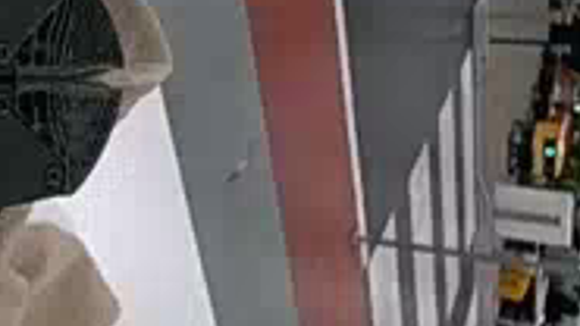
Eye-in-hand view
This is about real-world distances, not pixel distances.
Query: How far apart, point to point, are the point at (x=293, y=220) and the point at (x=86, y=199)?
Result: It comes to 2.43 m.
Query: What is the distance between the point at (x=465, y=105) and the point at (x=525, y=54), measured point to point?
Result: Roughly 4.32 m.
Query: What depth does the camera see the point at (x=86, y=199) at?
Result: About 0.59 m from the camera.
